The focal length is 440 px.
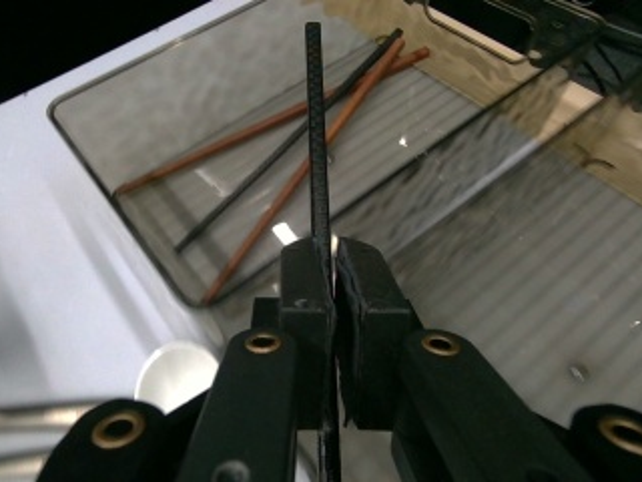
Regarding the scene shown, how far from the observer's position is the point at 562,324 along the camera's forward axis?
0.23 m

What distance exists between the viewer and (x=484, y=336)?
0.748 ft

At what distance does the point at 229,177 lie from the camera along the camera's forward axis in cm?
28.6

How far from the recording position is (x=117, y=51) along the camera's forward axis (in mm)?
363

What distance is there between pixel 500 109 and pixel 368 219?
0.282 feet

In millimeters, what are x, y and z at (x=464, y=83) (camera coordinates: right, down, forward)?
(102, -114, 323)

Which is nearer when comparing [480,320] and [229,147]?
[480,320]

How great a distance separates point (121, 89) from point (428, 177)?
0.580 feet

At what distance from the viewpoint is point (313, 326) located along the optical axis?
0.07m

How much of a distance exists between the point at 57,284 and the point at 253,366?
0.24 metres

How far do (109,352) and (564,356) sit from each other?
0.23 meters

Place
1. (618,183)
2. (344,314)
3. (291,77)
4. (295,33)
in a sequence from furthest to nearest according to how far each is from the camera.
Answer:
(291,77) > (295,33) > (618,183) > (344,314)

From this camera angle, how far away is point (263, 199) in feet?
0.91

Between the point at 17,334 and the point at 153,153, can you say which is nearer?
the point at 17,334

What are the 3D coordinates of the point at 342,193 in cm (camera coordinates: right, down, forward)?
(1.2, -3.0, 27.6)

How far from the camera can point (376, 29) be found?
13.88 inches

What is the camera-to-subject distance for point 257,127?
0.30m

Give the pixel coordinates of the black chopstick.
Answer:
(315, 129)
